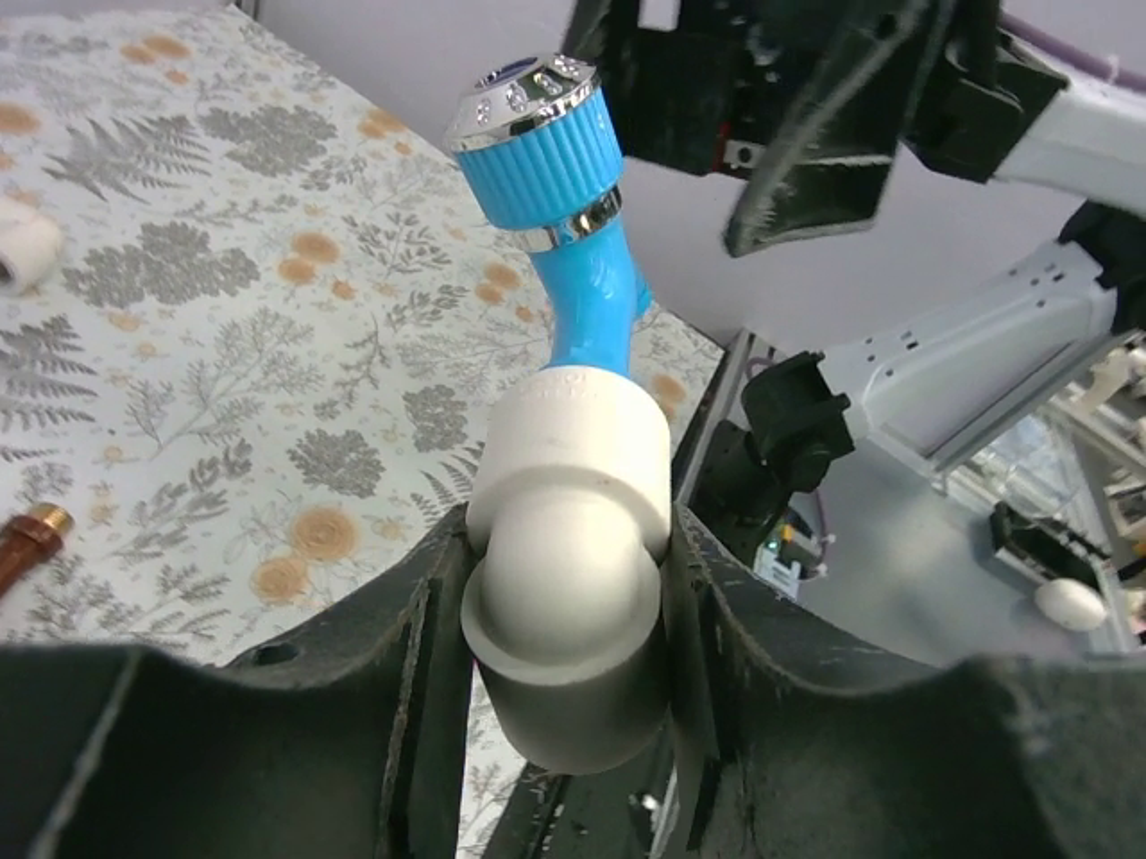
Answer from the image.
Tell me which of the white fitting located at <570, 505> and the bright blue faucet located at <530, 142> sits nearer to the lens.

The white fitting

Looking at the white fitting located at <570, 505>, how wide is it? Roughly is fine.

3 cm

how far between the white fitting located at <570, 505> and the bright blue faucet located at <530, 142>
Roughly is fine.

8 cm

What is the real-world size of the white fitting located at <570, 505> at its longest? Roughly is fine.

7 cm

